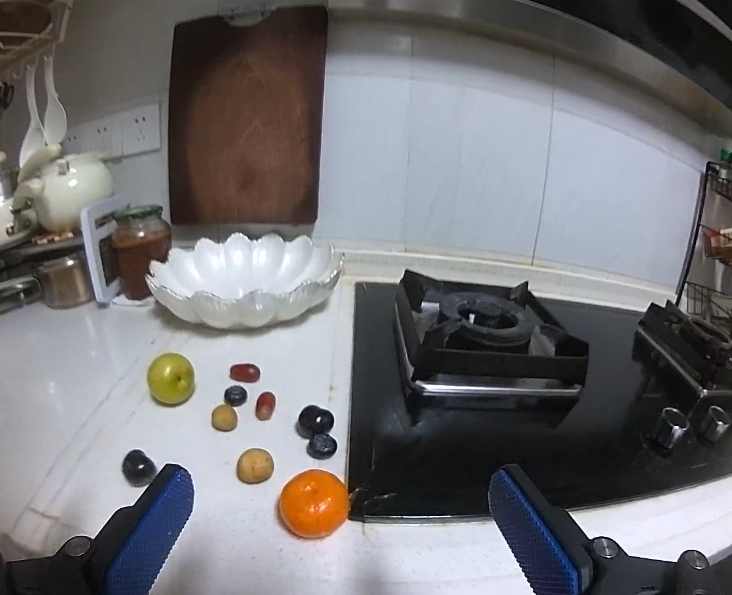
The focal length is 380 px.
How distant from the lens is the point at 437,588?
17.6 centimetres

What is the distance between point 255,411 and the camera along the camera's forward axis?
0.322 metres

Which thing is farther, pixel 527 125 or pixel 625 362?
pixel 527 125

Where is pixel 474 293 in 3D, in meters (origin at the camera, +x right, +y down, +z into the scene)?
(0.145, -0.007, 0.494)

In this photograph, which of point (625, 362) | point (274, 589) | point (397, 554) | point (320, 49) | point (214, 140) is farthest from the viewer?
point (214, 140)

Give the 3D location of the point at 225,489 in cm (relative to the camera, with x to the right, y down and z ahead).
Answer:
(-10.3, 13.8, 23.6)

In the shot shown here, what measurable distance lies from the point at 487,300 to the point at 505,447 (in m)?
0.229

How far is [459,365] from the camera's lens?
0.349 m

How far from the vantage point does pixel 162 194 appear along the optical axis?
618mm

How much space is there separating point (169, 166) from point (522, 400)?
644 millimetres

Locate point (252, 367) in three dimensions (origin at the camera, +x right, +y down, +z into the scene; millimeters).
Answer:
(-114, 69, 363)

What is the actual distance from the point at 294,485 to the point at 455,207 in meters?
0.553

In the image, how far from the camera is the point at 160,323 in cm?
47.2

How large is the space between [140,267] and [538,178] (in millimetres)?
689

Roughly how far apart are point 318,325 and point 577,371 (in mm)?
323

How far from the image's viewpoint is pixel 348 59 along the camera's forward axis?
53.9 cm

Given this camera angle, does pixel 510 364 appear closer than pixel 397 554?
No

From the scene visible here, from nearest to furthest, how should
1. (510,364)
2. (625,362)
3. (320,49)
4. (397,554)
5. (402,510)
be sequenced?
1. (397,554)
2. (402,510)
3. (510,364)
4. (625,362)
5. (320,49)

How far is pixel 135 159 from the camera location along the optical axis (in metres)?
0.586

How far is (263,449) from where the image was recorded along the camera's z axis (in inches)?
10.03

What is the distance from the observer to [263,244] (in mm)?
638

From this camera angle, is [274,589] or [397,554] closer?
[274,589]

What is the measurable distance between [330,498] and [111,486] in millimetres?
180
